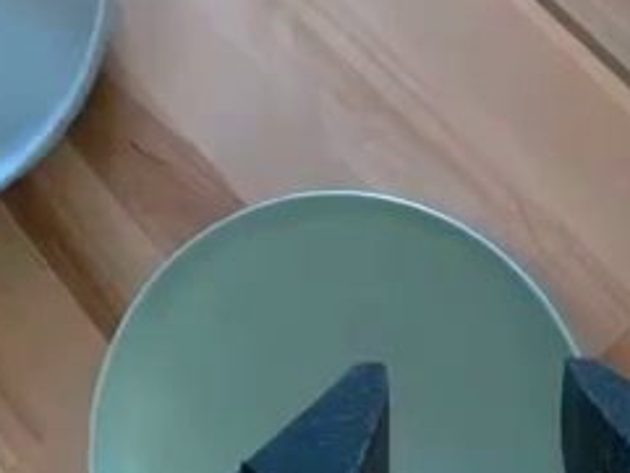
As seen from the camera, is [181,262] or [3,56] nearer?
[181,262]

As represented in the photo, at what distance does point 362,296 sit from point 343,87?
0.089 m

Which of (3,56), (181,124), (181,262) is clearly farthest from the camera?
(3,56)

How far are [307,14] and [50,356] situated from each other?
189 millimetres

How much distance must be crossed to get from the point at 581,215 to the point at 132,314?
0.588ft

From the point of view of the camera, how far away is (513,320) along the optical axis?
0.300 meters

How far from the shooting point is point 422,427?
32.1cm

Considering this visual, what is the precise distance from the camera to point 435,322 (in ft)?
1.047

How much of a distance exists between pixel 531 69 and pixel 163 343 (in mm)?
183

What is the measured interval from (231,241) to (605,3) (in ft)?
0.628

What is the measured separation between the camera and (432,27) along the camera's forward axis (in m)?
0.343

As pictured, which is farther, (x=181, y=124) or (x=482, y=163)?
(x=181, y=124)

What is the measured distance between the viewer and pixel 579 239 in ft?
1.031

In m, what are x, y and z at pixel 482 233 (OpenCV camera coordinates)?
(0.066, -0.001, 0.328)

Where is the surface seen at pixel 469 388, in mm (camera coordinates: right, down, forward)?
(58, 57, 314)

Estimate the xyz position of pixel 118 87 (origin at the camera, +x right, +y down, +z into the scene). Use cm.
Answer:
(-8.7, -6.7, 39.2)

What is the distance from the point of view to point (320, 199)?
1.051ft

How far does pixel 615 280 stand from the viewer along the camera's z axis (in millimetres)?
308

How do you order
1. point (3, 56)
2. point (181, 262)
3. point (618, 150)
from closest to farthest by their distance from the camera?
1. point (618, 150)
2. point (181, 262)
3. point (3, 56)

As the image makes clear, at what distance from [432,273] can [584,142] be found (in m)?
0.077

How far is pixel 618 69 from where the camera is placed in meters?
0.179

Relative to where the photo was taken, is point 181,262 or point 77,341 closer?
point 181,262

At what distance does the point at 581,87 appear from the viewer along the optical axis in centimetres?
32.0
